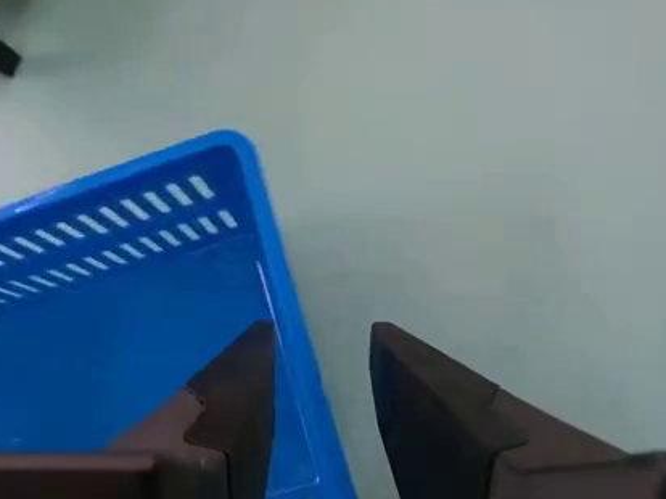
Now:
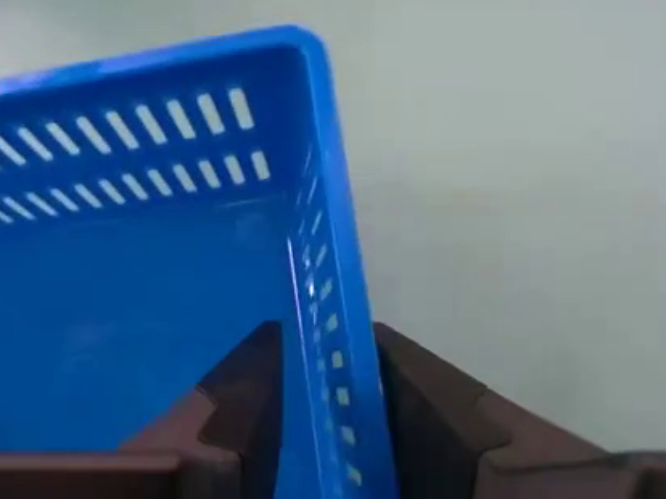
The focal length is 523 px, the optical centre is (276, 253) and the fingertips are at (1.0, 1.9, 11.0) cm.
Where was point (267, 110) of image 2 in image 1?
[221, 184]
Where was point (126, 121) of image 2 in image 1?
[115, 210]
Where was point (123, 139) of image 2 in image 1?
[116, 222]
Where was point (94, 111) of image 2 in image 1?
[90, 209]
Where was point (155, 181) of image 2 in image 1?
[146, 243]
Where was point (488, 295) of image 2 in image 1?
[417, 300]
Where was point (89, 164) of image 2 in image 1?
[93, 243]
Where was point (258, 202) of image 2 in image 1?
[232, 242]
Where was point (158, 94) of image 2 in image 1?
[136, 190]
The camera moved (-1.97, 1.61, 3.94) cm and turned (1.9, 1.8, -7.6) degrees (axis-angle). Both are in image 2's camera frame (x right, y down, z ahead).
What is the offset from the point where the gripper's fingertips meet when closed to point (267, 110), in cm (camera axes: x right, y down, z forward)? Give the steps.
In image 1: (221, 184)
Lens distortion: small
Corrected for the turn = (221, 184) rotated by (-1.9, -1.8, 7.6) degrees = (213, 194)
Shift in y = 194 - 110 = 84 px
Pixels from centre = 194 - 253 = -59 px
Depth = (focal length · move down - pixels from centre · move ahead) / shift = (523 · 1.61 - (-59) · 3.94) / 84 = (842.03 - (-232.46)) / 84 = 1074.49 / 84 = 12.8 cm
Right of the camera = (x - centre x) · depth / focal length = (267 - 276) · 12.8 / 523 = -0.2 cm
Down from the camera = (y - centre y) · depth / focal length = (110 - 253) · 12.8 / 523 = -3.5 cm
From the fingertips = (right, down, depth) - fingertips = (-0.2, -3.5, 12.8) - (1.0, 1.9, 11.0) = (-1.2, -5.4, 1.8) cm
Between the fingers? no
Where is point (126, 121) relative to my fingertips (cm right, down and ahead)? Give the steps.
In image 1: (115, 210)
Lens distortion: small
Corrected for the turn = (115, 210) rotated by (-1.9, -1.8, 7.6) degrees = (103, 205)
Shift in y = 205 - 121 = 84 px
Pixels from centre = 205 - 253 = -48 px
Depth = (focal length · move down - pixels from centre · move ahead) / shift = (523 · 1.61 - (-48) · 3.94) / 84 = (842.03 - (-189.12)) / 84 = 1031.15 / 84 = 12.3 cm
Right of the camera = (x - centre x) · depth / focal length = (126 - 276) · 12.3 / 523 = -3.5 cm
Down from the camera = (y - centre y) · depth / focal length = (121 - 253) · 12.3 / 523 = -3.1 cm
From the fingertips = (right, down, depth) - fingertips = (-3.5, -3.1, 12.3) - (1.0, 1.9, 11.0) = (-4.5, -5.0, 1.3) cm
Between the fingers? no
